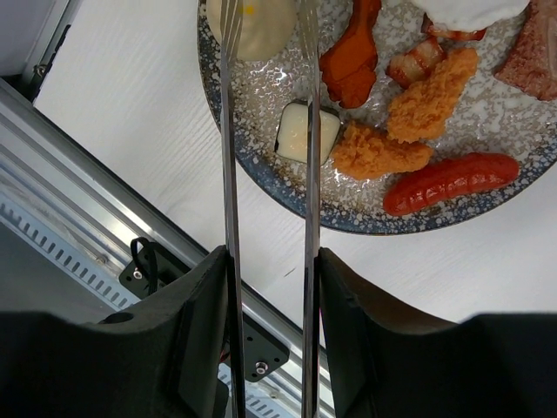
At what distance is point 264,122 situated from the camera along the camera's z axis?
27.0 cm

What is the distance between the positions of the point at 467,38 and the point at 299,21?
109 millimetres

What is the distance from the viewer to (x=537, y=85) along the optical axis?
0.223 m

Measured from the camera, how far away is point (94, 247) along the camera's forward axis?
359mm

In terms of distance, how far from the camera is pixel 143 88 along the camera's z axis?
282 mm

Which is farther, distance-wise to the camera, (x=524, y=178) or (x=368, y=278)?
(x=368, y=278)

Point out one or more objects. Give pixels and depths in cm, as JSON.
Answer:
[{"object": "red sausage", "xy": [448, 181], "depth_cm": 24.0}, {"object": "speckled plate", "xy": [260, 96], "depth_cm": 26.3}, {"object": "white cube", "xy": [292, 134], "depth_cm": 24.7}]

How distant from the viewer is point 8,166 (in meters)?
0.334

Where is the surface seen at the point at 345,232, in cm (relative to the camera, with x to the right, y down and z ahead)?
(5.6, 1.7, 28.6)

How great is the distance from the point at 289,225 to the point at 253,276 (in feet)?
0.233

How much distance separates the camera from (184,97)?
280mm

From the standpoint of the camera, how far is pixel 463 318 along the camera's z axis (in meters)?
0.325

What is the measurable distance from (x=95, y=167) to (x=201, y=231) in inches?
4.66

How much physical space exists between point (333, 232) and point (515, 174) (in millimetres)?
144

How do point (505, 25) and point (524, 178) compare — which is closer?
point (505, 25)

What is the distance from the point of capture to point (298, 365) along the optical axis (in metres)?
0.386

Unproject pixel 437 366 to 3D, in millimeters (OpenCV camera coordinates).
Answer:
(22, 22, 47)

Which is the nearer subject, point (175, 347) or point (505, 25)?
point (175, 347)
